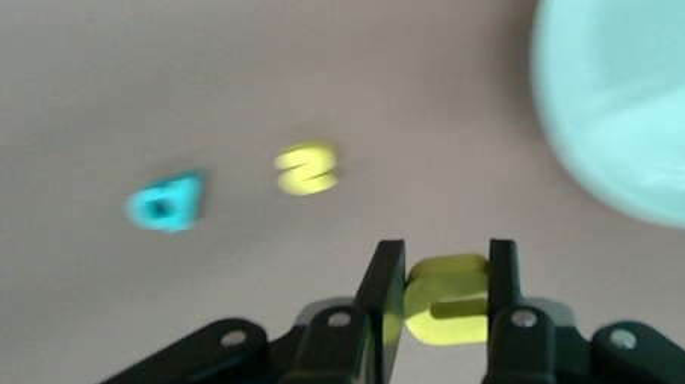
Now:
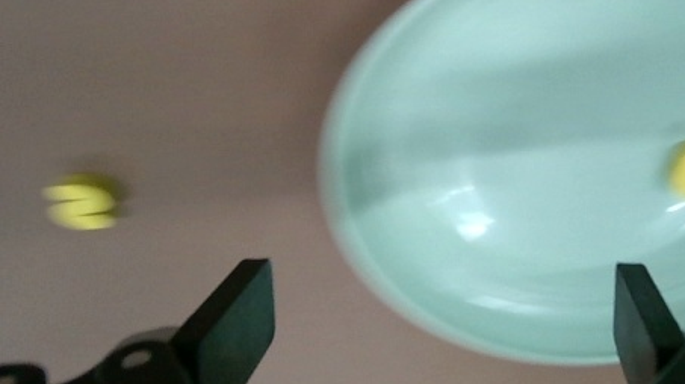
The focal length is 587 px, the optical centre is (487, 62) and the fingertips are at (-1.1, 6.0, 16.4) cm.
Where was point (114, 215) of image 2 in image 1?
[337, 174]
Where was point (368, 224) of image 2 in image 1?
[592, 146]
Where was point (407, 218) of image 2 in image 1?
[617, 131]
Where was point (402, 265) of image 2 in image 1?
[621, 172]
